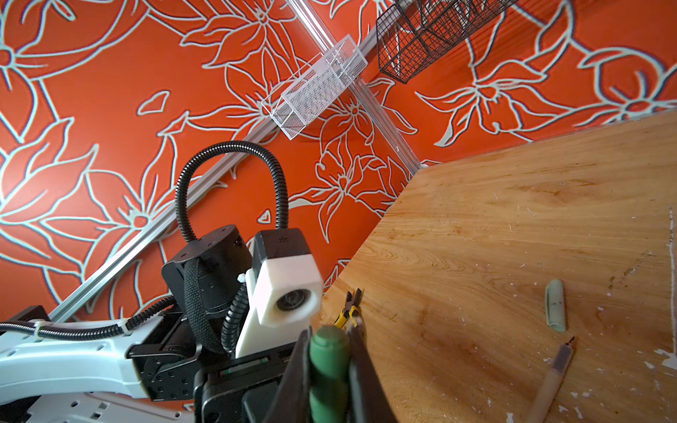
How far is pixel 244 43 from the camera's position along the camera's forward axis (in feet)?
2.128

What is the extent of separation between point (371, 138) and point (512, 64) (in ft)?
1.351

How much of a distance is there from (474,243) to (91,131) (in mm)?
825

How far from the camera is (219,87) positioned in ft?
2.039

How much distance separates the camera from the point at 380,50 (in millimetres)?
645

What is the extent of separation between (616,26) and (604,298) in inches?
15.20

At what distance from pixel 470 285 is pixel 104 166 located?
773mm

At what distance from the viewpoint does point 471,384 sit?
0.301 meters

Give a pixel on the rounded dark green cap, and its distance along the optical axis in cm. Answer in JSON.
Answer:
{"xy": [329, 345], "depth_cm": 7.3}

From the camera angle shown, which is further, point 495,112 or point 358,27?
point 358,27

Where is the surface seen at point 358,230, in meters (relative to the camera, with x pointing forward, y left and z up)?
(0.793, -0.063, -0.057)

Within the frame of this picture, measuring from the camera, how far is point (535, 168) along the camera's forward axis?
18.76 inches

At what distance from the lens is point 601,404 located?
0.226 metres

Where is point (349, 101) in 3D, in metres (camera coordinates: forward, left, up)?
(0.789, -0.035, 0.340)

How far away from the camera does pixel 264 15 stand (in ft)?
2.209

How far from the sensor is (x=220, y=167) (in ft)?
1.976

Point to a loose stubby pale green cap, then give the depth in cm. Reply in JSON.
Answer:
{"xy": [554, 306], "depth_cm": 28.9}

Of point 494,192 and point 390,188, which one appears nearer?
point 494,192

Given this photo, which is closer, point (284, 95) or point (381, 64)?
point (284, 95)
